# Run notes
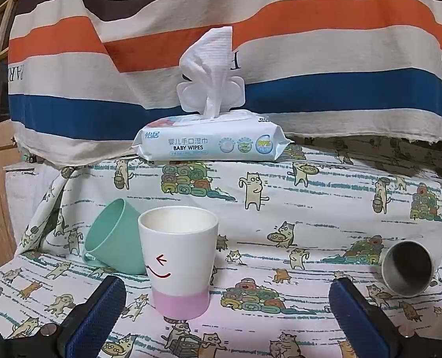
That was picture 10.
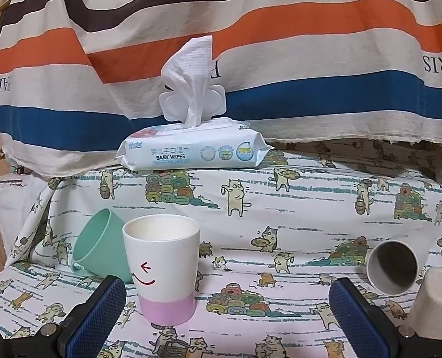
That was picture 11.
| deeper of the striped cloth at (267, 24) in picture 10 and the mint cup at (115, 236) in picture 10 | The striped cloth |
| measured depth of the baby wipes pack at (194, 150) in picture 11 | 32.3 cm |
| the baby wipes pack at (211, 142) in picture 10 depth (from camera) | 31.8 cm |
